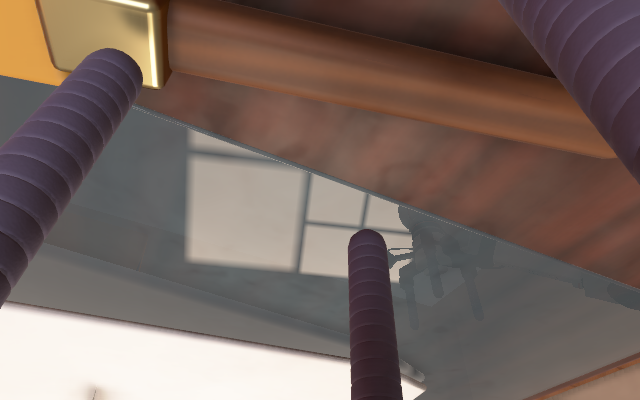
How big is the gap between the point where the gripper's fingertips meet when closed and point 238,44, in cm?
4.1

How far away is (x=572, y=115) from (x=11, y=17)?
0.21 meters

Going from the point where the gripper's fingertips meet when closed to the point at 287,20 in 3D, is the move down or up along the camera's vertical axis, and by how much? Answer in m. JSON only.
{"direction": "up", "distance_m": 0.035}

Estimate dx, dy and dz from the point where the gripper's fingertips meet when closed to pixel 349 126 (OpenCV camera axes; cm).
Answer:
(1.2, -0.5, 5.8)

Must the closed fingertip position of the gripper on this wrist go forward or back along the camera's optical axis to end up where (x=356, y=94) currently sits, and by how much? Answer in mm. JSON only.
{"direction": "forward", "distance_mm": 21}

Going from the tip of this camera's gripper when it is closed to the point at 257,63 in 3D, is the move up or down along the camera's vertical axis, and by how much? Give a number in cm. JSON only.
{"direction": "up", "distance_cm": 2.0}

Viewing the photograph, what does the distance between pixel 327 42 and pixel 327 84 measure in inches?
0.61

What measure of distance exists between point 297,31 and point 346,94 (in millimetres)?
30

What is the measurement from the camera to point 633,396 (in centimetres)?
208.7

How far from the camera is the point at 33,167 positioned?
0.272 ft

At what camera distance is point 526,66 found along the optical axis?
17.2cm

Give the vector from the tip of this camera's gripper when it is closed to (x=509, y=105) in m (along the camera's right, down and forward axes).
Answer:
(0.073, -0.008, 0.024)

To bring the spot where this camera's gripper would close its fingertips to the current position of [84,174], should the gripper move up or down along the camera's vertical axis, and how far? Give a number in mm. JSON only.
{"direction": "down", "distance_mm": 24}

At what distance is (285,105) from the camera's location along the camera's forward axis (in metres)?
0.19

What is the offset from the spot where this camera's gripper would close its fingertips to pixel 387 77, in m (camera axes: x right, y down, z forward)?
(0.023, -0.016, 0.016)

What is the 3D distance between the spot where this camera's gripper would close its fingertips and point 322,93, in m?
0.03

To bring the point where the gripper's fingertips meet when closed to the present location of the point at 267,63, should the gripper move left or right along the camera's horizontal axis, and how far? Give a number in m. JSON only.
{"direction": "left", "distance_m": 0.022}

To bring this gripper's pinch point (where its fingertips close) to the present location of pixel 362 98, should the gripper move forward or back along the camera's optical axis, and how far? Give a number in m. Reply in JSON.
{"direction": "forward", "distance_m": 0.023}

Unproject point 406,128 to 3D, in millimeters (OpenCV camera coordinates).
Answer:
(42, -35, 196)

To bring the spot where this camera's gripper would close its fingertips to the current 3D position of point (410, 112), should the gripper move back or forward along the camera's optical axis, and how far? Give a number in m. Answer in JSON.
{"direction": "forward", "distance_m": 0.027}
